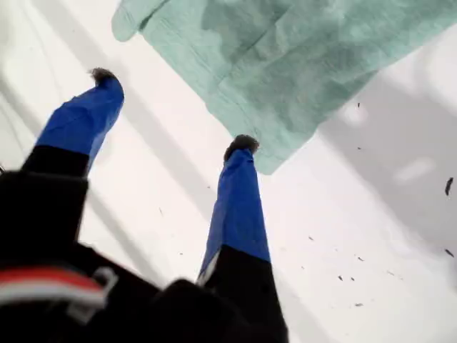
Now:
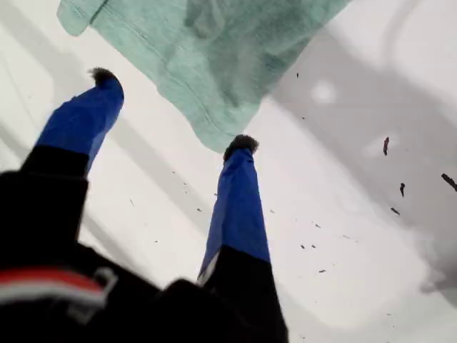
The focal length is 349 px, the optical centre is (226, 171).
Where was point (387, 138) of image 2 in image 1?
[451, 178]
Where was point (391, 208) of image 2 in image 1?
[445, 249]
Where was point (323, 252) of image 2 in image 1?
[362, 286]
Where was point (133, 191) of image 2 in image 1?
[165, 203]
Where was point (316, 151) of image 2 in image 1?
[369, 184]
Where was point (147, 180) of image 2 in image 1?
[180, 193]
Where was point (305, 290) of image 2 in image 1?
[337, 321]
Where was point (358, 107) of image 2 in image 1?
[422, 144]
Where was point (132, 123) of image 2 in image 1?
[172, 136]
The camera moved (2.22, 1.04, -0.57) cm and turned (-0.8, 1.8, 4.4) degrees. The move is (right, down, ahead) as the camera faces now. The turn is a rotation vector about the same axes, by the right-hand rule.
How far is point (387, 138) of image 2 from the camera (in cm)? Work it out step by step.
In image 1: (451, 178)
Lens distortion: small
Without the rotation = (451, 178) rotated by (0.8, -1.8, -4.4) degrees = (436, 157)
Shift in x = 436 - 387 = 49 px
Pixels from centre = 436 - 226 = 210 px
Depth = (focal length * move right - pixels from centre * move ahead) / shift = (349 * 2.22 - 210 * (-0.57)) / 49 = (774.78 - (-119.7)) / 49 = 894.48 / 49 = 18.3 cm
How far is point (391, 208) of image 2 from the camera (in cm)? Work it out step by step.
In image 1: (445, 249)
Lens distortion: small
Without the rotation = (445, 249) rotated by (0.8, -1.8, -4.4) degrees = (434, 226)
Shift in x = 434 - 391 = 43 px
Pixels from centre = 434 - 226 = 208 px
Depth = (focal length * move right - pixels from centre * move ahead) / shift = (349 * 2.22 - 208 * (-0.57)) / 43 = (774.78 - (-118.56)) / 43 = 893.34 / 43 = 20.8 cm
